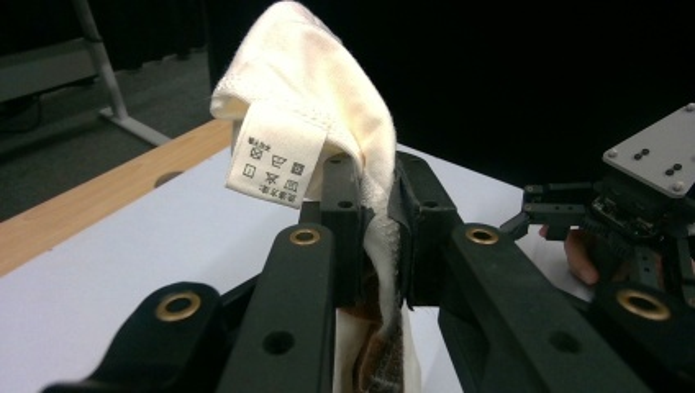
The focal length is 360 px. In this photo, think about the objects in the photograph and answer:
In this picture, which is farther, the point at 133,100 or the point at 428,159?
the point at 133,100

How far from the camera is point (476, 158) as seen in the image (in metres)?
0.760

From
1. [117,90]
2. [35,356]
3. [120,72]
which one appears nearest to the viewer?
[35,356]

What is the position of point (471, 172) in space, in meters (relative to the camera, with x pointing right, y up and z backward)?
(0.178, 0.035, -0.511)

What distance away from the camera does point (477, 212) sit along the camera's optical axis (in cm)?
44.7

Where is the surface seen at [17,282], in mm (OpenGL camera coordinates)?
(-294, -76, -315)

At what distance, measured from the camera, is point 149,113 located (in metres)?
1.854

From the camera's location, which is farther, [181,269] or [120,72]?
[120,72]

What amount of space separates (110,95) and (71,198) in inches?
59.40

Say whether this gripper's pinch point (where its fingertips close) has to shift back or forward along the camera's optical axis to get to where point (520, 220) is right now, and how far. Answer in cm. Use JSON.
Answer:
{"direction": "forward", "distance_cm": 20.8}

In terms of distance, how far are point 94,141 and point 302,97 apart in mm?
1947

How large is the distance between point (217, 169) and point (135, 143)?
146.3 centimetres

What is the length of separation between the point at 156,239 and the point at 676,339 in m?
0.402

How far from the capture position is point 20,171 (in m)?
1.435

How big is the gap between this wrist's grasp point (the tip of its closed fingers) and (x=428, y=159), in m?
0.430

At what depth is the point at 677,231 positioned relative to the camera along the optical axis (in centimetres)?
27.0

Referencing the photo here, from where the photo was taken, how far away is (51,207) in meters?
0.411

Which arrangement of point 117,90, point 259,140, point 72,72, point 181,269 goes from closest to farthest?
point 259,140, point 181,269, point 72,72, point 117,90

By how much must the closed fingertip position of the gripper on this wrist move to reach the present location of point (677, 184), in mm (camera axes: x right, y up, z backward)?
(218, 11, -133)

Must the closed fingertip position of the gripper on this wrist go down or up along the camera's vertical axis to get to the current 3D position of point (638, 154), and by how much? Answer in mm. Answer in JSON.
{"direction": "up", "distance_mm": 34}

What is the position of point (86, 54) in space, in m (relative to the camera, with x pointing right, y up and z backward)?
(-1.120, 0.609, -1.510)

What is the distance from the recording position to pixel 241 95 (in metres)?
0.088

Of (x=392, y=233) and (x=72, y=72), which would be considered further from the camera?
(x=72, y=72)

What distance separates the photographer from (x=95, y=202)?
1.390 feet

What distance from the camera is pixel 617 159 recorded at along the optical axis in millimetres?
270

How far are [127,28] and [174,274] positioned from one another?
2.301 metres
